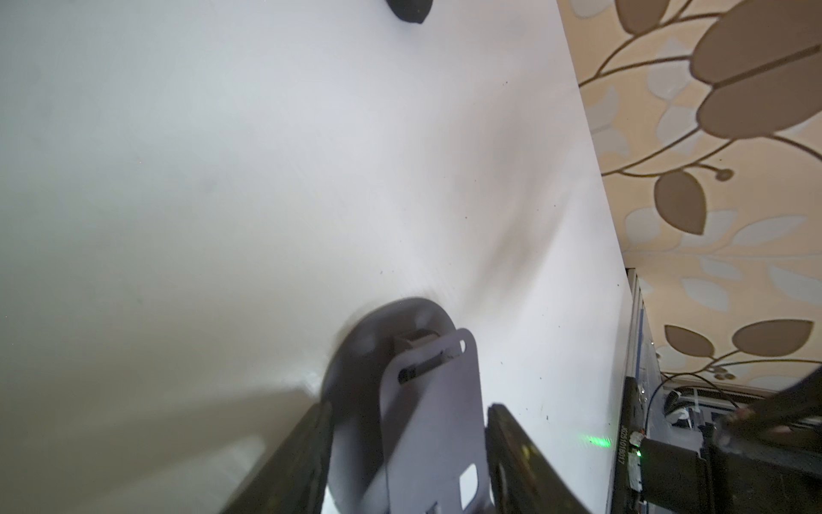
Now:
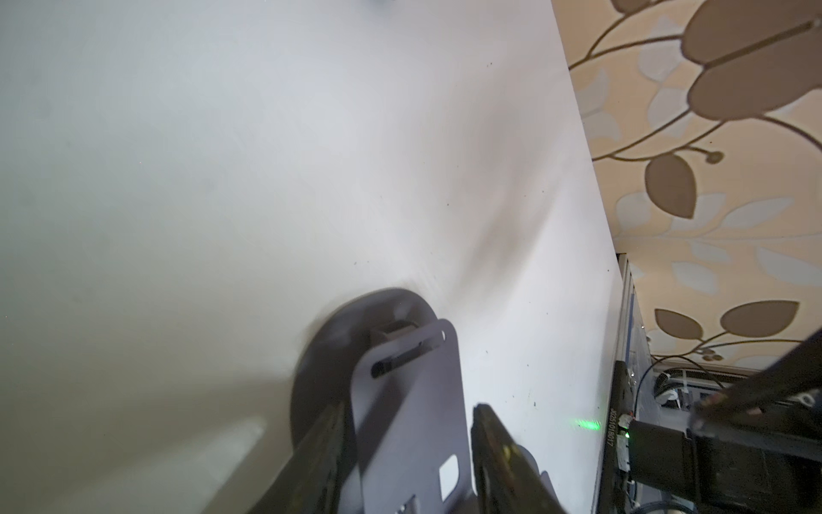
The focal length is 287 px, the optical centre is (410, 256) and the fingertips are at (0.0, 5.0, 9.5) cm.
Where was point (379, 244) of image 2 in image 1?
[402, 255]
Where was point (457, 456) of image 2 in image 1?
[476, 465]
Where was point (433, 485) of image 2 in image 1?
[453, 493]
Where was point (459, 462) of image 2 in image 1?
[477, 472]
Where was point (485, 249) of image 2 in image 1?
[499, 260]
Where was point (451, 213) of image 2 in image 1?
[467, 226]
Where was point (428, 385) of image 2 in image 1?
[448, 392]
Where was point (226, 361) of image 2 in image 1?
[242, 375]
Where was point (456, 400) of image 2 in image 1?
[475, 408]
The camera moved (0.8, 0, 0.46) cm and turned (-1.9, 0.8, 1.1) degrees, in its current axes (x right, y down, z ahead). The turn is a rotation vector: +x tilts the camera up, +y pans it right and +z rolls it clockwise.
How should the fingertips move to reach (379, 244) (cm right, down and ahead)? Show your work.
Match in image 1: (402, 255)
Lens distortion: small
With the camera's turn undone = (402, 255) rotated by (1.9, -0.8, -1.1) degrees = (398, 246)
Disparity in x = 398 - 379 = 19 px
Pixels from centre = 398 - 410 = -12 px
Depth = (focal length * move right - pixels from centre * move ahead) / disparity = (287 * 0.8 - (-12) * 0.46) / 19 = (229.6 - (-5.52)) / 19 = 235.12 / 19 = 12.4 cm
Right of the camera = (x - centre x) * depth / focal length = (379 - 410) * 12.4 / 287 = -1.3 cm
Down from the camera = (y - centre y) * depth / focal length = (244 - 256) * 12.4 / 287 = -0.5 cm
From the fingertips = (right, down, depth) - fingertips = (-1.3, -0.5, 12.4) - (0.0, 5.0, 9.5) = (-1.3, -5.5, 2.9) cm
Between the fingers? no
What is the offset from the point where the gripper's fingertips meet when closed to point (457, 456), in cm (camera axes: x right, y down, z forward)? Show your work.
Match in image 1: (476, 465)
Lens distortion: small
With the camera's turn undone = (476, 465) rotated by (1.9, -0.8, -1.1) degrees = (474, 449)
Disparity in x = 474 - 457 = 17 px
Pixels from centre = 474 - 410 = 64 px
Depth = (focal length * move right - pixels from centre * move ahead) / disparity = (287 * 0.8 - 64 * 0.46) / 17 = (229.6 - 29.44) / 17 = 200.16 / 17 = 11.8 cm
Right of the camera: about 2.0 cm
Down from the camera: about 7.7 cm
From the fingertips = (right, down, depth) - fingertips = (2.0, 7.7, 11.8) - (0.0, 5.0, 9.5) = (2.0, 2.7, 2.3) cm
Between the fingers? no
